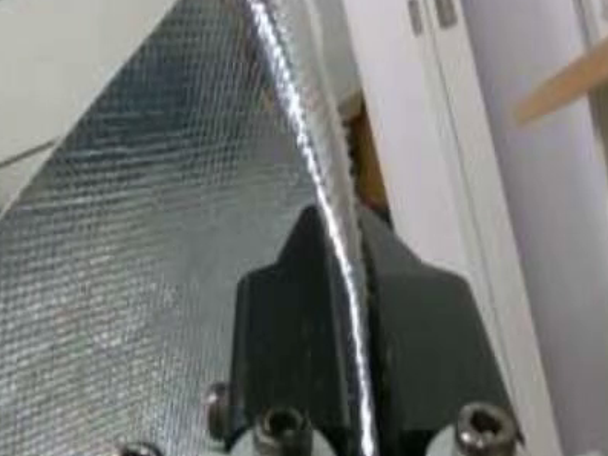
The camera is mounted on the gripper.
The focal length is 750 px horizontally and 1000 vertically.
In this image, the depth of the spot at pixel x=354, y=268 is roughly 0.117 meters.
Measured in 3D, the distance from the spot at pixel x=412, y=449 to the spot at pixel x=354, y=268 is 0.028 meters.
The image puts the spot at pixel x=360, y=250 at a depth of 0.124 meters.
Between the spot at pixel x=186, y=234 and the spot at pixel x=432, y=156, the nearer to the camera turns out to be the spot at pixel x=186, y=234.
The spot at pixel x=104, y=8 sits 3.329 meters from the camera.
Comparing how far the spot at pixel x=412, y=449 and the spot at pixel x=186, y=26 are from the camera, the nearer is the spot at pixel x=412, y=449.
